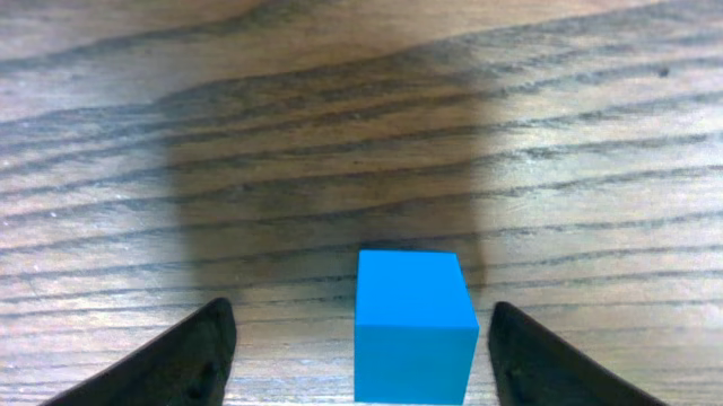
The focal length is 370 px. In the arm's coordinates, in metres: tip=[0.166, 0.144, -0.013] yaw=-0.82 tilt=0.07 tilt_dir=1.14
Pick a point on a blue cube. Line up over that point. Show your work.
Blue cube: pixel (415, 323)
Going straight down, the gripper lands at: (360, 320)
Gap right in the picture ≈ 0.011 m
Gap up in the picture ≈ 0.019 m
Picture right, in the arm's axes = (cos(yaw), sin(yaw)) = (cos(-0.82), sin(-0.82)) = (0.682, -0.731)
Picture up, in the arm's axes = (-sin(yaw), cos(yaw)) = (0.731, 0.682)
Move = gap right × picture right + gap up × picture up = 0.011 × (0.682, -0.731) + 0.019 × (0.731, 0.682) = (0.021, 0.005) m
Goal = tip + move = (0.166, 0.144) + (0.021, 0.005) = (0.187, 0.149) m
Length of the move = √(0.021² + 0.005²) = 0.022 m
Lined up to begin with (within 0.02 m)? 0.022 ≥ 0.02, so no
